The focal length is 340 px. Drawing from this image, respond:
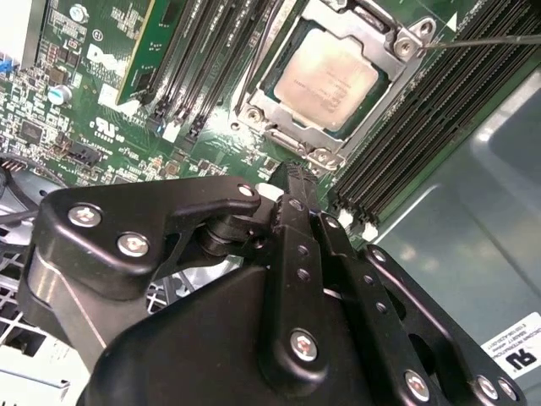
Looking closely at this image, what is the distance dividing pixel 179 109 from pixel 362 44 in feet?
0.326

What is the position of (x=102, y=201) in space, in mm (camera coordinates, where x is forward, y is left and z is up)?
(76, 38, 0)

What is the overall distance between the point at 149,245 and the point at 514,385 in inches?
3.78

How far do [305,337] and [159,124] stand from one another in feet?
0.475

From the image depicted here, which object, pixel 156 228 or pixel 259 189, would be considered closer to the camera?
pixel 156 228

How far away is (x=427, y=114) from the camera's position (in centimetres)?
18.4

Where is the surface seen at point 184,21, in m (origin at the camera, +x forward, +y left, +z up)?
(0.160, 0.040, 0.086)

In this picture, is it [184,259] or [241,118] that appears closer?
[184,259]

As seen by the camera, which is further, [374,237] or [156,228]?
[374,237]

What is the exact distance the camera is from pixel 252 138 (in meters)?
0.196

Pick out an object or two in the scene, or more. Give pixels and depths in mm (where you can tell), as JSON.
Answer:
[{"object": "cpu cover", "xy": [284, 134], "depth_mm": 189}, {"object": "grey case wall", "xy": [473, 246], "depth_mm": 162}, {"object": "thin metal lever rod", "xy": [491, 39]}, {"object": "green module", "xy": [139, 42], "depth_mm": 138}]

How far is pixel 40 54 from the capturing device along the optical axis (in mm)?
172

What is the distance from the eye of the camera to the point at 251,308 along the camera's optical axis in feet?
0.243

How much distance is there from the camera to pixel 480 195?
0.561 feet

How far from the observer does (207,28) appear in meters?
0.162

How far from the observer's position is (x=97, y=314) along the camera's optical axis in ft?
0.208

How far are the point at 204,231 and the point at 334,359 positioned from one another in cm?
5.6

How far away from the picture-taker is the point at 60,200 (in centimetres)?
7.0
